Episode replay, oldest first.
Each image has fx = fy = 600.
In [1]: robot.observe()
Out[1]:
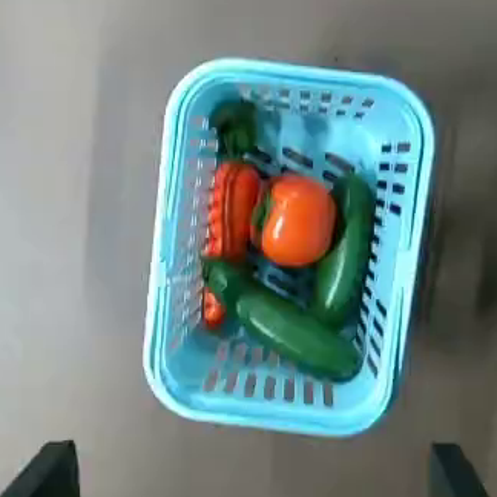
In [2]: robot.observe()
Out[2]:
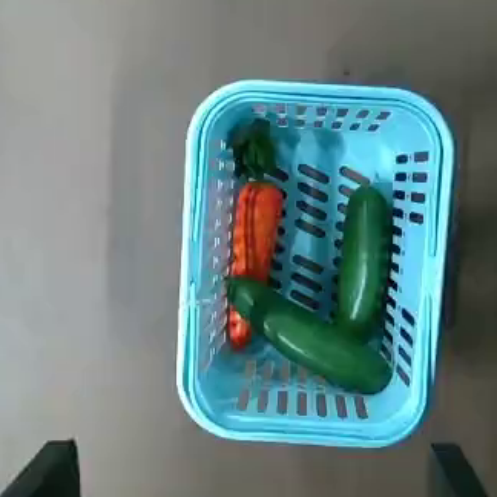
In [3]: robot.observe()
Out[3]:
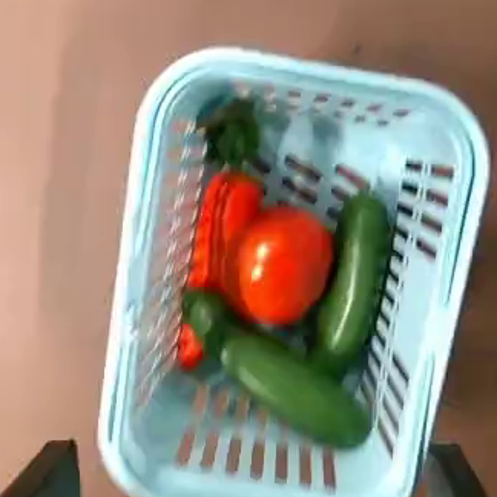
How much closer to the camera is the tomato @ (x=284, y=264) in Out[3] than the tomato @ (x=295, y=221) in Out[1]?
3.7 inches

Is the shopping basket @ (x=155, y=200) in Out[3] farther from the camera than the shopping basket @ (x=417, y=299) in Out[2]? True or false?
false

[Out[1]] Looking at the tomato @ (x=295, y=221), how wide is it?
roughly 2.8 inches

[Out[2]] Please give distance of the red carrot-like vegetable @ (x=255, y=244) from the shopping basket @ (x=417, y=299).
roughly 6.5 inches

